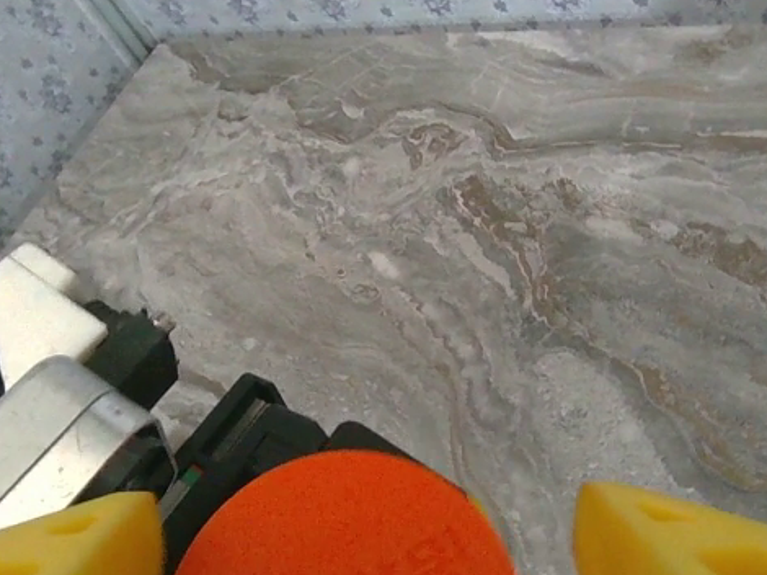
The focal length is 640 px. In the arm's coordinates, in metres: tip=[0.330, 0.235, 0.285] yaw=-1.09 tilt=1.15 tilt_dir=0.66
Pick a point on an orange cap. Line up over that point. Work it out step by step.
Orange cap: at (348, 561)
Going straight down, the gripper lands at: (366, 518)
Error right in the image ≈ -0.001 m
Error up in the image ≈ -0.008 m
Image right, in the arm's axes = (cos(yaw), sin(yaw)) = (cos(-1.09), sin(-1.09)) = (0.462, -0.887)
Image up, in the arm's axes = (-sin(yaw), cos(yaw)) = (0.887, 0.462)
Move = error right * image right + error up * image up = -0.001 * (0.462, -0.887) + (-0.008) * (0.887, 0.462) = (-0.008, -0.003) m
Goal = tip + move = (0.330, 0.235) + (-0.008, -0.003) = (0.322, 0.232) m
Distance to move = sqrt((-0.008)^2 + (-0.003)^2) = 0.009 m
Lined up to begin with (within 0.02 m)? 0.009 < 0.02, so yes
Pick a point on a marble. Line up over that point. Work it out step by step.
Marble: at (570, 258)
Going straight down, the gripper lands at: (366, 518)
Error right in the image ≈ 0.047 m
Error up in the image ≈ 0.234 m
Image right, in the arm's axes = (cos(yaw), sin(yaw)) = (cos(-1.09), sin(-1.09)) = (0.462, -0.887)
Image up, in the arm's axes = (-sin(yaw), cos(yaw)) = (0.887, 0.462)
Move = error right * image right + error up * image up = 0.047 * (0.462, -0.887) + 0.234 * (0.887, 0.462) = (0.229, 0.066) m
Goal = tip + move = (0.330, 0.235) + (0.229, 0.066) = (0.559, 0.301) m
Distance to move = sqrt(0.229^2 + 0.066^2) = 0.238 m
Lined up to begin with (within 0.02 m)? 0.238 >= 0.02, so no
